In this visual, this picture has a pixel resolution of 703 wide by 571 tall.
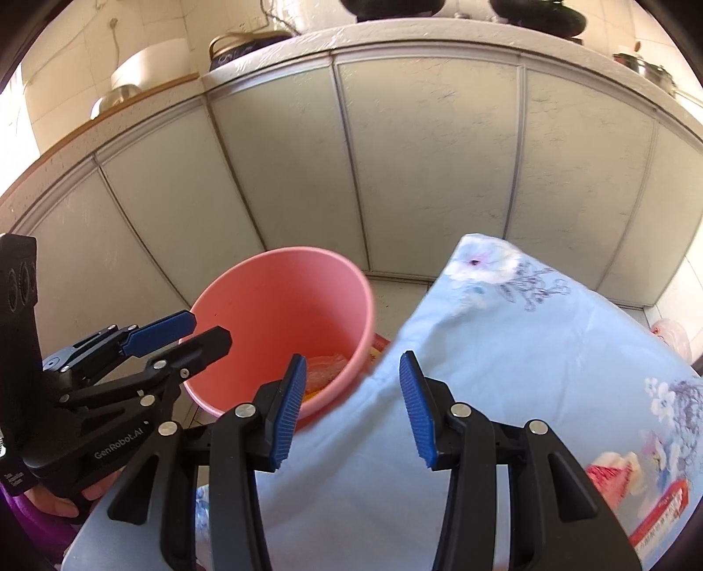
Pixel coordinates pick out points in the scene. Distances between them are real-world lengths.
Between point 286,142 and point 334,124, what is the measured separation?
14.4 cm

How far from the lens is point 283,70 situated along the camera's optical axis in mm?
454

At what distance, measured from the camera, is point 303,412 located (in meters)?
0.193

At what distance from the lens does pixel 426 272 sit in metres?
0.819

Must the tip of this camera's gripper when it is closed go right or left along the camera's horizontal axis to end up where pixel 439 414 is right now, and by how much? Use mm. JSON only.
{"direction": "right", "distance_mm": 26}

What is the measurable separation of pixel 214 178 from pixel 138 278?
355 millimetres

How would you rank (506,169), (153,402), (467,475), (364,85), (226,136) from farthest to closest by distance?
(226,136) → (506,169) → (364,85) → (153,402) → (467,475)

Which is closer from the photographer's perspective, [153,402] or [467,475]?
[467,475]

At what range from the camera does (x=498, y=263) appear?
0.857 feet

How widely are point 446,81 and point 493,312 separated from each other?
1.561ft

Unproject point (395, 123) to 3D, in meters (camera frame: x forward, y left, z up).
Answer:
(0.507, -0.094, 0.365)

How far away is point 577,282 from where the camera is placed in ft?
0.717

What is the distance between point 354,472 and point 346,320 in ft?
0.722

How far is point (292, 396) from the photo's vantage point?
9.2cm

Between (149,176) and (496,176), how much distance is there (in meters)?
0.802

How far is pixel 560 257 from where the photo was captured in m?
0.604

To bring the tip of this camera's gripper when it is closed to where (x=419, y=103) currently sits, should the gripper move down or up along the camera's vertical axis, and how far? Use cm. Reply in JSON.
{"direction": "up", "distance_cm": 42.7}

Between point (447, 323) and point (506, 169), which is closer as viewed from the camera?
point (447, 323)

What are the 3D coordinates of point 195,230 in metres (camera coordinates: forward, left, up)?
(0.625, 0.419, 0.160)

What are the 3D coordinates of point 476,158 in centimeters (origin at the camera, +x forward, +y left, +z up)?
(50.9, -27.9, 29.5)

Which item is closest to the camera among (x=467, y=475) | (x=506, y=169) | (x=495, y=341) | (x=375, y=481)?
(x=467, y=475)

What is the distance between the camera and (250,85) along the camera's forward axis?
0.493 meters

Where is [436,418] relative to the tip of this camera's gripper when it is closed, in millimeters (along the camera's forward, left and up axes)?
(-56, -25, -3)

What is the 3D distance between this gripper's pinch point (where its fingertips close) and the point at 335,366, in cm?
30.9

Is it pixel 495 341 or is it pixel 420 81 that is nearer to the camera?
pixel 495 341

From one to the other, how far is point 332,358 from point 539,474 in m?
0.409

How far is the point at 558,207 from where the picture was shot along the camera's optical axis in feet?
1.661
